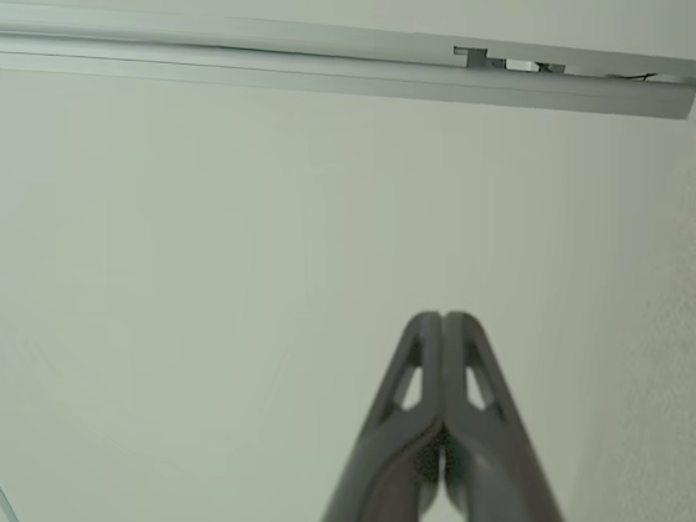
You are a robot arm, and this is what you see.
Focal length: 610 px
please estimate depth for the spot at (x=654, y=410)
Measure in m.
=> Roughly 0.326 meters from the viewpoint.
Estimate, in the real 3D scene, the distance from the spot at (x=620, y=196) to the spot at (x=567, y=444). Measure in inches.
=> Best guess: 17.3 inches.
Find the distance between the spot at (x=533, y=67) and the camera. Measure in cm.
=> Estimated at 63.4 centimeters.
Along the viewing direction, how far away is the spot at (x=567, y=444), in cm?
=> 91.7 centimeters, roughly.
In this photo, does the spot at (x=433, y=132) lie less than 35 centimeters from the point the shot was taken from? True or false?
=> False.
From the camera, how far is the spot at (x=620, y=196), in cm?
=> Somewhere near 67.7 centimeters.
